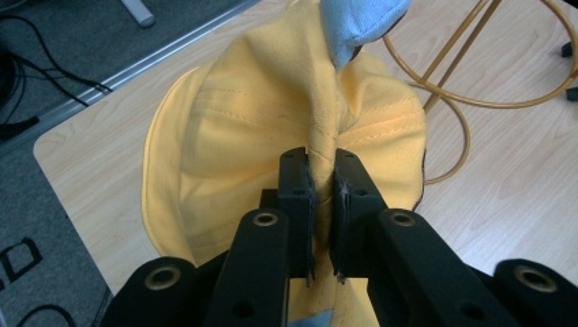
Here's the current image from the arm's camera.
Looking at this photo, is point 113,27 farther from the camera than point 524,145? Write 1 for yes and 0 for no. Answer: 1
